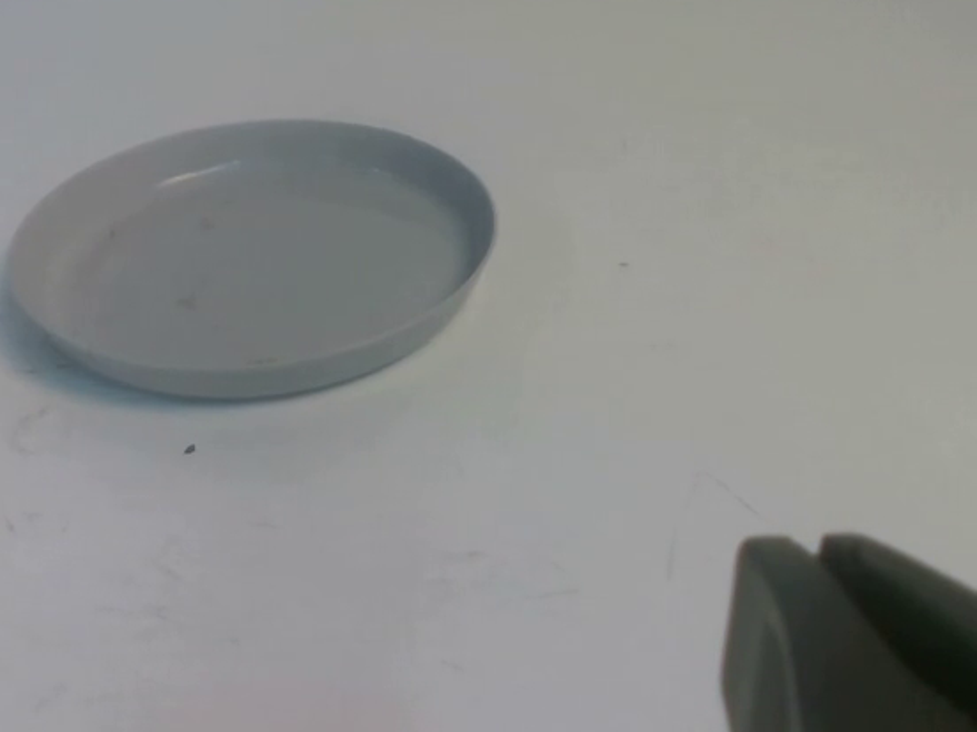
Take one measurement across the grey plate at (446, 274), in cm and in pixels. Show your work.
Physical span ≈ 18.2 cm
Edges: (5, 274), (491, 247)
Apparent span = √((491 − 5)² + (274 − 247)²) = 487 px
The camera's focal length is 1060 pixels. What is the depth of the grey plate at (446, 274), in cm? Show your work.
Distance = focal length × physical span / apparent span = 1060 × 18.2 / 487 = 39.6 cm
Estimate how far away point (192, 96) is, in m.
0.55
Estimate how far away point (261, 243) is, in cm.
43.4
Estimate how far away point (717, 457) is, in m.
0.34
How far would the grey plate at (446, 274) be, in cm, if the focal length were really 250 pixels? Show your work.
Distance = focal length × physical span / apparent span = 250 × 18.2 / 487 = 9.3 cm
